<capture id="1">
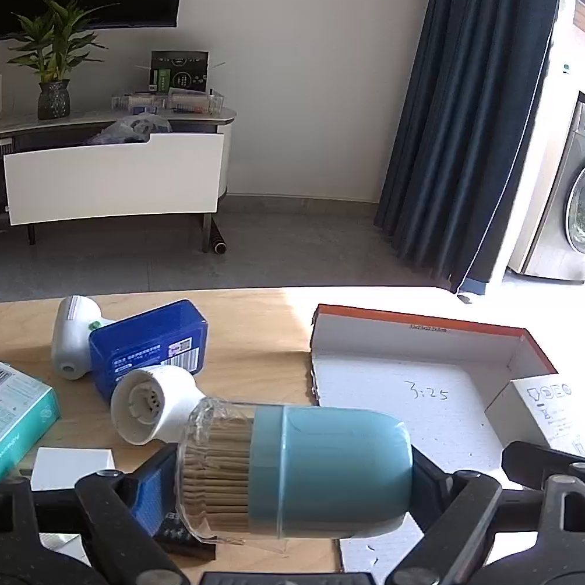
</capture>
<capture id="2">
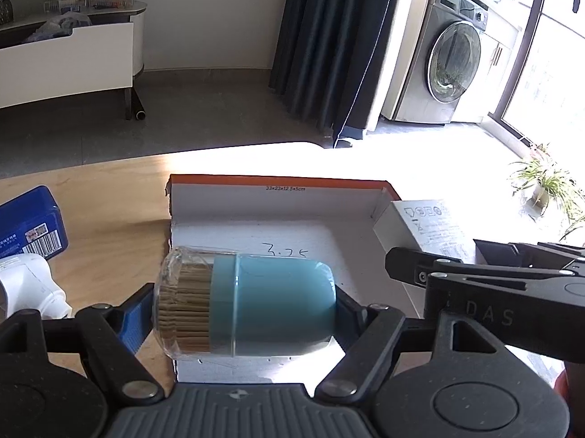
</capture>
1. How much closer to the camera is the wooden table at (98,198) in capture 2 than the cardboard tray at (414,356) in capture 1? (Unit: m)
0.081
